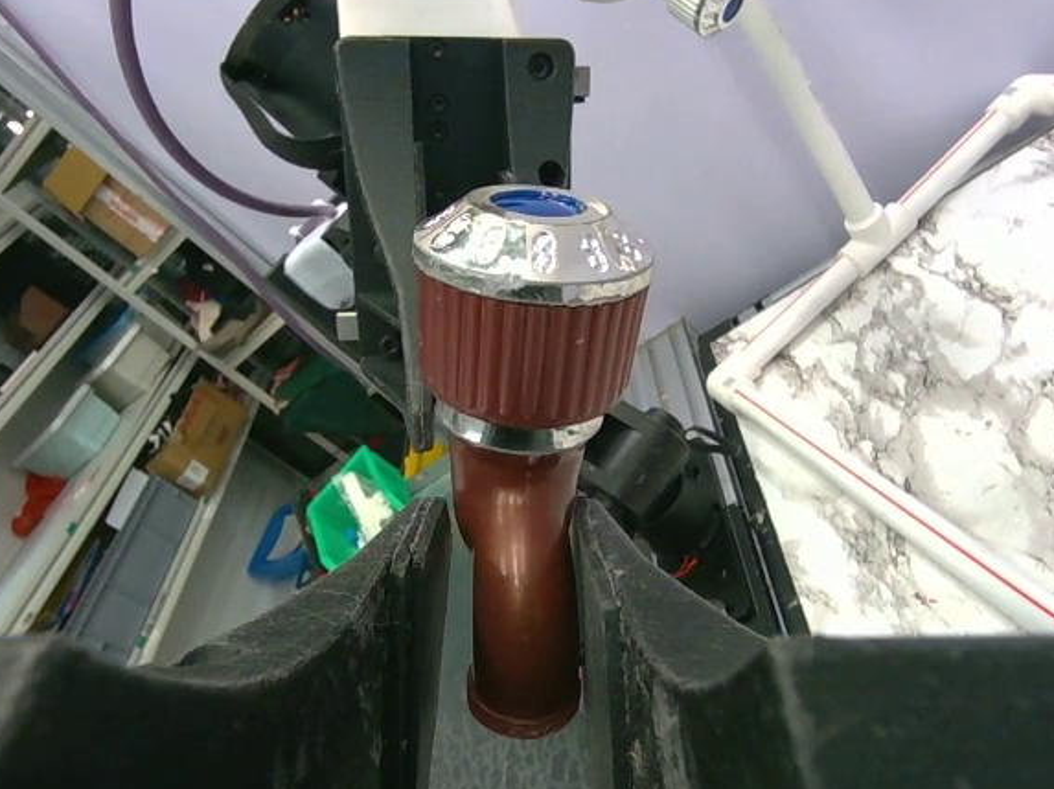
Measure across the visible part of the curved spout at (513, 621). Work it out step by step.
Physical span ≈ 4.6 cm
Edges: (513, 738), (515, 455)
Span in the image = √((515 − 513)² + (738 − 455)²) = 283 px
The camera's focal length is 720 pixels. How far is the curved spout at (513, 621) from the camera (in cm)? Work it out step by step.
Depth = focal length × physical span ÷ span in the image = 720 × 4.6 ÷ 283 = 11.7 cm
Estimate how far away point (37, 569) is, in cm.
204.5
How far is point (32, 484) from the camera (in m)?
2.375
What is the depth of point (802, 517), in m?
0.559
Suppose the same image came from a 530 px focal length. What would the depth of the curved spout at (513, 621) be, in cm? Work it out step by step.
Depth = focal length × physical span ÷ span in the image = 530 × 4.6 ÷ 283 = 8.6 cm
